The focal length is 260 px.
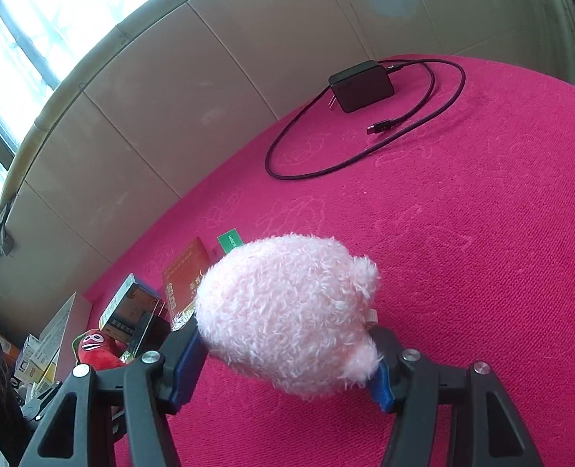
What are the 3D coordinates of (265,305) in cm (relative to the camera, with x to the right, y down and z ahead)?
(-0.7, 2.4, 8.3)

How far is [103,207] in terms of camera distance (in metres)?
0.350

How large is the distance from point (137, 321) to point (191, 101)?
0.298 metres

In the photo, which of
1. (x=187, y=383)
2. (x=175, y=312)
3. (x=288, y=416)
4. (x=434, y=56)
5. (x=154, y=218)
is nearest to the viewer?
(x=187, y=383)

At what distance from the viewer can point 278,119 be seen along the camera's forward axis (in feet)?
1.220

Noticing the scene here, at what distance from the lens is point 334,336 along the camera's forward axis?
0.250 feet

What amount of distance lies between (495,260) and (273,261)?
0.349 feet

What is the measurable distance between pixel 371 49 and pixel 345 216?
1.187ft

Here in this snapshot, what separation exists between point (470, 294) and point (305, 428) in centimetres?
9.8

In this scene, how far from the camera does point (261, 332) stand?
0.079m

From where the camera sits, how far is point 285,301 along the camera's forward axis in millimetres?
82

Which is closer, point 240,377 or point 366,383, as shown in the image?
point 366,383

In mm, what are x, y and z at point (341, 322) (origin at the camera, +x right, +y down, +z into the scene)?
(17, 29, 78)

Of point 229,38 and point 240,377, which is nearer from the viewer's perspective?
point 240,377

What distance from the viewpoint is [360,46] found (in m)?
0.332

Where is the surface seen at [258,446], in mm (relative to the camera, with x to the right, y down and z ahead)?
(-14, 108, 97)

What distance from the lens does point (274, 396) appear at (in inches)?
4.49

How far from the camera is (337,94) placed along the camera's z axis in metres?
0.252

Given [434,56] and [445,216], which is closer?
[445,216]

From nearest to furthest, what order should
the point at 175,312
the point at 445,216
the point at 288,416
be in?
the point at 288,416 < the point at 445,216 < the point at 175,312

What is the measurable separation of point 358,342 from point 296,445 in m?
0.067

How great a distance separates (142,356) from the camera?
7.0 centimetres

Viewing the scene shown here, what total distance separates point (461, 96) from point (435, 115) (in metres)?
0.063
